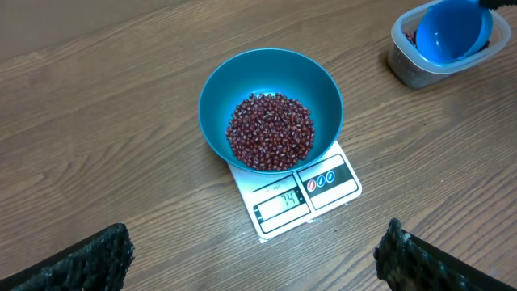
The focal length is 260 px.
Getting the TCP in line with the round teal-blue bowl @ (264, 71) takes 0.7 cm right and 0.6 cm up.
Counting only the direction the gripper points, the round teal-blue bowl @ (264, 71) is ahead of the jaw tips by 29.9 cm.
The forward distance from the fingertips along the tool axis to the display @ (284, 201) is 20.6 cm.
